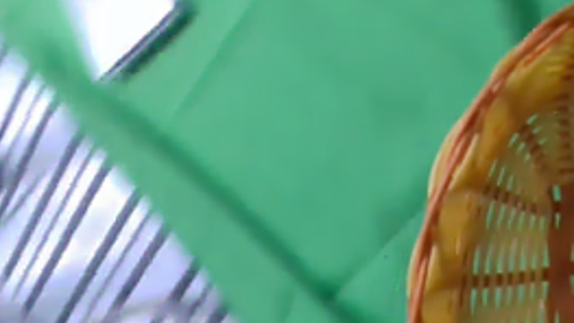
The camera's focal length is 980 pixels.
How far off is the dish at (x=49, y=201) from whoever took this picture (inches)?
I'd say 40.7 inches.
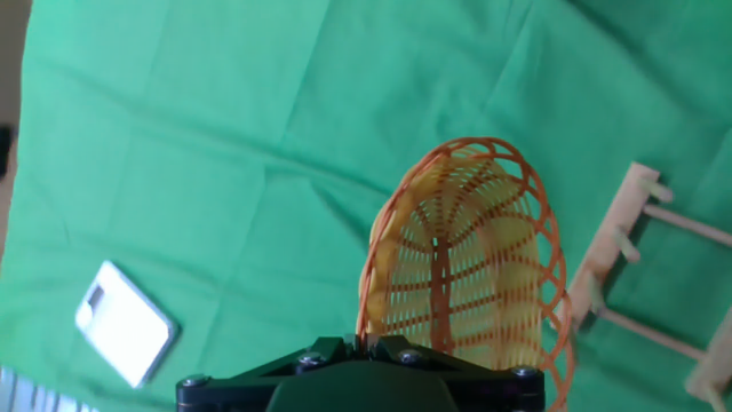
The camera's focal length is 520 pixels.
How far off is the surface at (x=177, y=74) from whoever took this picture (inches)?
I'd say 22.4 inches.
